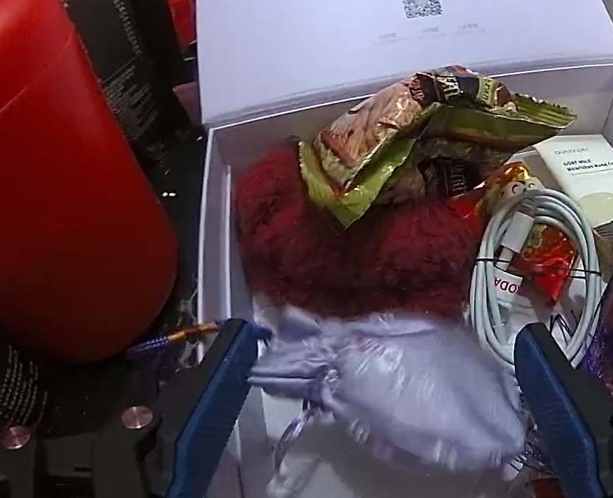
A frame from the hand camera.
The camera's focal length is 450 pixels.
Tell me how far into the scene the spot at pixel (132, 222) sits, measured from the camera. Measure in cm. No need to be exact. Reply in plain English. The camera sees the spot at pixel (132, 222) at a depth of 18 centimetres.
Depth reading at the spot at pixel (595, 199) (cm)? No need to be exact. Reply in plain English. From where the picture was taken, the spot at pixel (595, 199) is about 19 centimetres away.
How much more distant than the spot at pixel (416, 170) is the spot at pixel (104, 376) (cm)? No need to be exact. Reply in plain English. The extra depth of the spot at pixel (104, 376) over the spot at pixel (416, 170) is 4 centimetres.
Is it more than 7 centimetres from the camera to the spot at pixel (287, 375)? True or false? True.
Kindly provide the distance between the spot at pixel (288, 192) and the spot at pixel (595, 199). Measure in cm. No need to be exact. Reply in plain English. The estimated distance from the spot at pixel (595, 199) to the spot at pixel (288, 192) is 15 centimetres.
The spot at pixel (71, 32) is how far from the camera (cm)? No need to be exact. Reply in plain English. In this image, the depth of the spot at pixel (71, 32) is roughly 14 centimetres.
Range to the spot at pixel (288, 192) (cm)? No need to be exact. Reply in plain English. The range from the camera to the spot at pixel (288, 192) is 16 centimetres.
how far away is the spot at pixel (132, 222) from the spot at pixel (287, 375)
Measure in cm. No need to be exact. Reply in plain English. distance from the spot at pixel (287, 375) to the spot at pixel (132, 222) is roughly 11 centimetres
